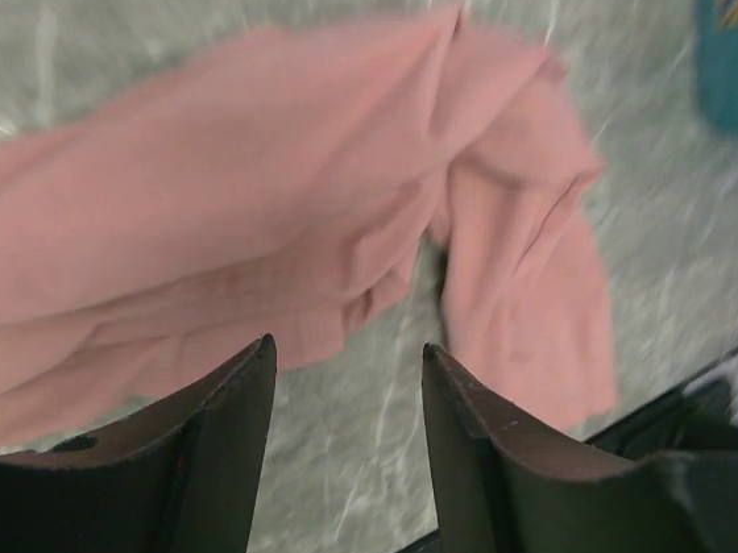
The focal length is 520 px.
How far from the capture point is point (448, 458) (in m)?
0.098

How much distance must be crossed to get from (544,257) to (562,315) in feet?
0.302

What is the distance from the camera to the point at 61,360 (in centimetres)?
22.7

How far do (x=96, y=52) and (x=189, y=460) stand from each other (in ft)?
0.702

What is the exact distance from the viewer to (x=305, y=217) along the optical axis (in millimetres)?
231

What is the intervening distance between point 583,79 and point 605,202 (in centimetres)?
9.8

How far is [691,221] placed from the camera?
19.45 inches

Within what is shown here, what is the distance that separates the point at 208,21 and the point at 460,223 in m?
0.167

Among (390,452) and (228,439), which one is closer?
(228,439)

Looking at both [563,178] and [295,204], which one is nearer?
[295,204]

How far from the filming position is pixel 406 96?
230 millimetres

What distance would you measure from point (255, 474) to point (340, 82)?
6.39 inches

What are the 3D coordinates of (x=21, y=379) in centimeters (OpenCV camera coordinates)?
(-15.1, 4.5, 22.0)

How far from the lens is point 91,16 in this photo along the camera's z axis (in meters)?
0.223

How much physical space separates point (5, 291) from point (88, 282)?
2.9 centimetres

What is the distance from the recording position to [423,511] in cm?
35.2

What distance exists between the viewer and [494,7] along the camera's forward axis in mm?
340

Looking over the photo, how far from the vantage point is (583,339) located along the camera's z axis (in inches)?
16.64

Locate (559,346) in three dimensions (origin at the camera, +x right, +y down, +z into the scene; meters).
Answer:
(0.152, 0.056, 0.409)

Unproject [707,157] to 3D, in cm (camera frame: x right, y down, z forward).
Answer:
(32.6, -11.5, 49.6)

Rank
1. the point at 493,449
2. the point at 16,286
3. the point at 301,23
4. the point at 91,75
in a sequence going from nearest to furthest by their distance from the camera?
the point at 493,449
the point at 16,286
the point at 91,75
the point at 301,23

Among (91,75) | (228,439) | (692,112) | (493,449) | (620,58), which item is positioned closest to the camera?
(493,449)

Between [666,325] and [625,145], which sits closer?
[625,145]
